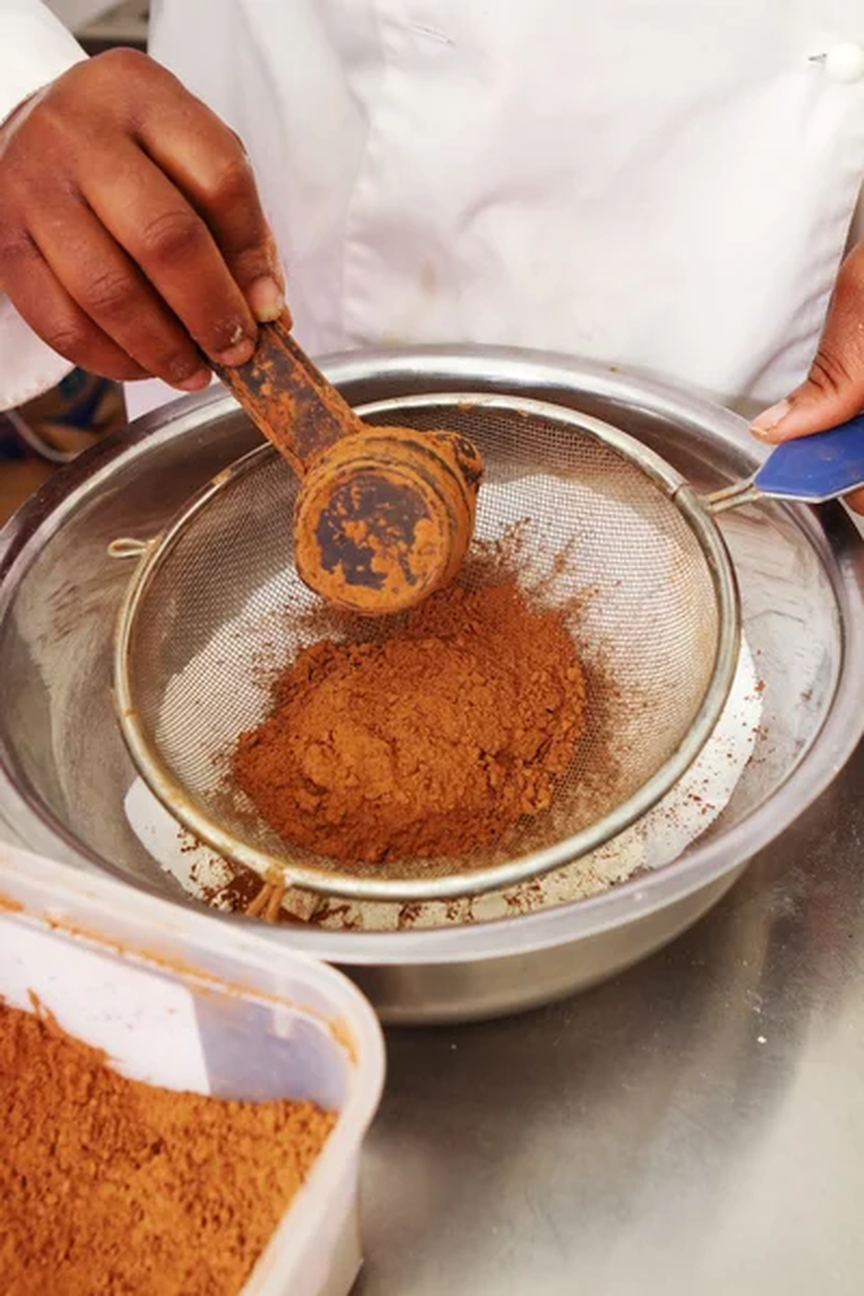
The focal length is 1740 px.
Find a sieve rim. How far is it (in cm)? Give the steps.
Pixel: (493, 871)
Edge pixels: (139, 772), (735, 590)
Size in the image = sqrt((735 - 139)**2 + (772 - 590)**2) = 623 px
Physical size ~ 20.0 cm
Depth = focal length * physical size / size in the image = 1740 * 20.0 / 623 = 55.9 cm
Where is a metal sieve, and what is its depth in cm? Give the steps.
Pixel: (567, 562)
Edge pixels: (117, 687), (735, 588)
Size in the image = sqrt((735 - 117)**2 + (687 - 588)**2) = 626 px
Physical size ~ 23.1 cm
Depth = focal length * physical size / size in the image = 1740 * 23.1 / 626 = 64.2 cm
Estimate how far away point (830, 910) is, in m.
0.574
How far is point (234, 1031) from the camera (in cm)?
48.0
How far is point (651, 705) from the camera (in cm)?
62.0
